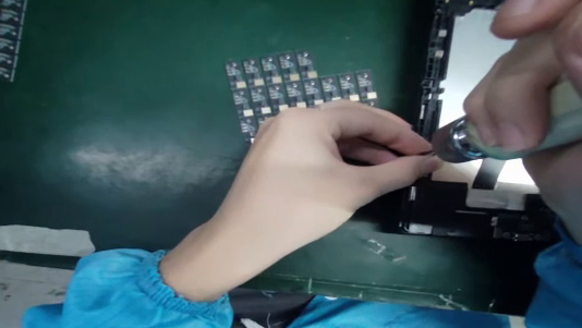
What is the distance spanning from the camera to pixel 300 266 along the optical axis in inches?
8.94

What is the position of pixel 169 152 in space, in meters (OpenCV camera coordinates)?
(-0.084, -0.009, 0.237)

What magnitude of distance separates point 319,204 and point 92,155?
0.549ft

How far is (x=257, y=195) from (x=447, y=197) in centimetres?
12.5

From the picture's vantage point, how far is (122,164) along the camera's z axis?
23.3cm

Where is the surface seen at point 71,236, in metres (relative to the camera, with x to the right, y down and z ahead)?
(-0.153, 0.066, 0.221)

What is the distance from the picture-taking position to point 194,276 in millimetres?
161

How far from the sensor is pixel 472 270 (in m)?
0.237

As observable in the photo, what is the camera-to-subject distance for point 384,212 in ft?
0.790

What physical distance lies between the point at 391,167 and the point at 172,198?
14.5cm

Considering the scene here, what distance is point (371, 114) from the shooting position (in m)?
0.198

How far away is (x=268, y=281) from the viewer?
8.89 inches

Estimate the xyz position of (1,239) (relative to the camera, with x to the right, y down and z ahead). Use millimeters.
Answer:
(-202, 68, 217)

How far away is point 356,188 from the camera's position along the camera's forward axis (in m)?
0.175

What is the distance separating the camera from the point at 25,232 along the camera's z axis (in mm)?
221
